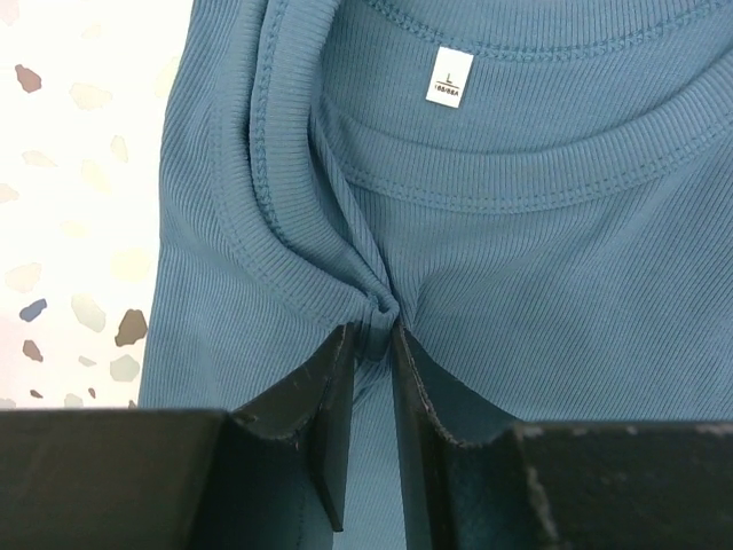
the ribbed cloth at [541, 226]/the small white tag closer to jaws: The ribbed cloth.
